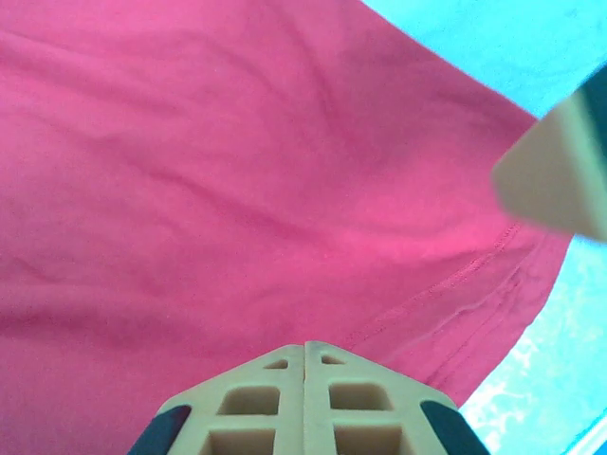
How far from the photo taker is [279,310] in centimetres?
20.5

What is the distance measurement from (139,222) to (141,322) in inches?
2.21

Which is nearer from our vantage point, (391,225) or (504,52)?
(391,225)

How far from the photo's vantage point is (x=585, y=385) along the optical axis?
0.675ft

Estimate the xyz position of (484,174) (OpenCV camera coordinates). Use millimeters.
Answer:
(116, -32, 231)

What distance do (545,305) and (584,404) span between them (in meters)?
0.055

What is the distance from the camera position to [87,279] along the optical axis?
20.2cm

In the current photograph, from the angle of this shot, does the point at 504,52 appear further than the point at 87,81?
Yes

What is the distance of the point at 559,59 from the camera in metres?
0.254

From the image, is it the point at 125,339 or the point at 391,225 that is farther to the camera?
the point at 391,225

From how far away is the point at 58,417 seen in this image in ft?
0.611

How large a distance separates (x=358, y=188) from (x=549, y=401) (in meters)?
0.160

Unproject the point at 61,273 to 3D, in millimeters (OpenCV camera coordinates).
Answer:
(-131, 27, 202)

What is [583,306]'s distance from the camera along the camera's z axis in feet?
0.708

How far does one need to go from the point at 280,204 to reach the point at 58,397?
0.507ft

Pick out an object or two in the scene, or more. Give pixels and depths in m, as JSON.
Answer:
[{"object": "red cloth", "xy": [237, 190], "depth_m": 0.219}]

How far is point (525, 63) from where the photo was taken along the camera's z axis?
0.251 meters

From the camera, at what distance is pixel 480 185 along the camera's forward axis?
22.9 cm
